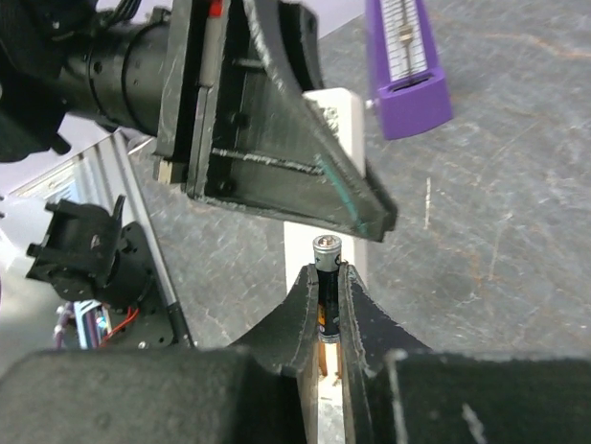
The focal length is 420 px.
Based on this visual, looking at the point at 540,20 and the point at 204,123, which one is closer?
the point at 204,123

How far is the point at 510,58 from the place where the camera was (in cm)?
54.0

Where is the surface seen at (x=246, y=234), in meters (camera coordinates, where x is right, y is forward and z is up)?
(-0.060, 0.531, -0.016)

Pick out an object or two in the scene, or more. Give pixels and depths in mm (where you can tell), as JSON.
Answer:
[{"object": "dark battery", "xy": [327, 287]}, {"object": "remote", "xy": [297, 248], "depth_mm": 194}]

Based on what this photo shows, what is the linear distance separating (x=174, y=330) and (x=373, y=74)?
39.2 cm

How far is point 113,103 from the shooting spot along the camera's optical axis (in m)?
0.22

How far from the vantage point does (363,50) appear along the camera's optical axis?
640 mm

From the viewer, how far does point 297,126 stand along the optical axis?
0.18 meters

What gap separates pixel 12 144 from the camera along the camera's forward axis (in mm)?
247

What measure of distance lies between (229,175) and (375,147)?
1.242 feet

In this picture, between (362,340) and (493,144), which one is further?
(493,144)

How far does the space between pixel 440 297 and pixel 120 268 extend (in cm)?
35.5

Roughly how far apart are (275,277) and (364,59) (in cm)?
36.7

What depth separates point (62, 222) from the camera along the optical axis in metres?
0.42

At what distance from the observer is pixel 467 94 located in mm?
533

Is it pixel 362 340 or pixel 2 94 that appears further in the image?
pixel 2 94

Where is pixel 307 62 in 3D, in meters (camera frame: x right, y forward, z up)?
(0.007, 0.208, 0.080)

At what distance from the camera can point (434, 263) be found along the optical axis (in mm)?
432
